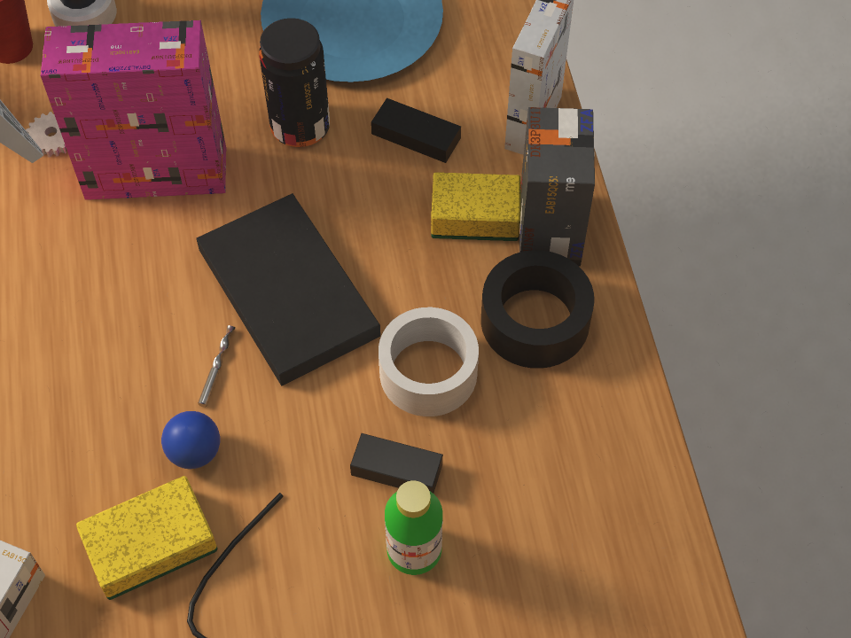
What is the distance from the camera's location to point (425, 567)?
1.313 meters

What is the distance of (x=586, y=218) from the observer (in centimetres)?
142.4

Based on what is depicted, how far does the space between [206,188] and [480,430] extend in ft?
1.364

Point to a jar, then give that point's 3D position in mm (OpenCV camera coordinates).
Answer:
(294, 81), at (-139, -252, 1482)

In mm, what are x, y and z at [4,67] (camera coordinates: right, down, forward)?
(-495, -296, 1645)

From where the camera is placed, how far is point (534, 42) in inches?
56.73

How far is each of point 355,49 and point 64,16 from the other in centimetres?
34.3

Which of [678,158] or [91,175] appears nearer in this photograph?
[91,175]

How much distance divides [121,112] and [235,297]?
22.1cm

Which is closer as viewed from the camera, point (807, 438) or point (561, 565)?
point (561, 565)

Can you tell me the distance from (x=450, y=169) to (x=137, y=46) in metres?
0.377

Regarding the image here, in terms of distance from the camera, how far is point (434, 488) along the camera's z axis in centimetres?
136.5

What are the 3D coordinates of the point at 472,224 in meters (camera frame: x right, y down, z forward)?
(0.050, -0.101, 1.494)

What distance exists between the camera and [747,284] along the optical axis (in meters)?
2.385

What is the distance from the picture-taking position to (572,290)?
1439 millimetres

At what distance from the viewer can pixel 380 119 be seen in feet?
5.176

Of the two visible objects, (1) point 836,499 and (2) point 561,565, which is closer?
(2) point 561,565

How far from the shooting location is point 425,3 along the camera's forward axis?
168.0cm
